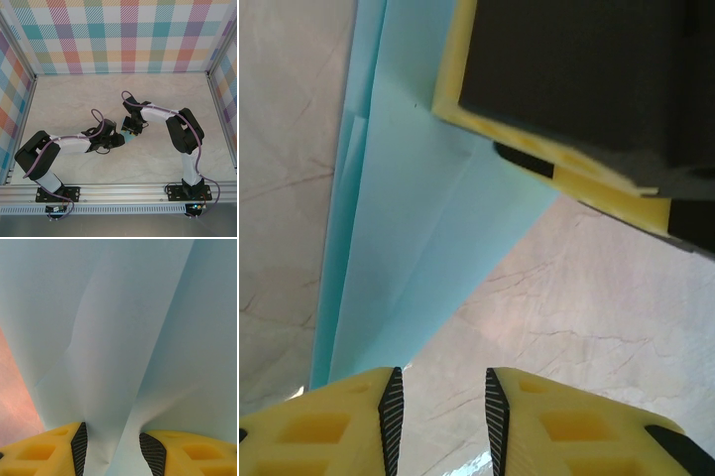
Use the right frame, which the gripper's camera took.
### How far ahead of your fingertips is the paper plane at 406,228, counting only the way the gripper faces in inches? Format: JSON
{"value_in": 1.4}

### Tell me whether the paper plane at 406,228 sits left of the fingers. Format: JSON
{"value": true}

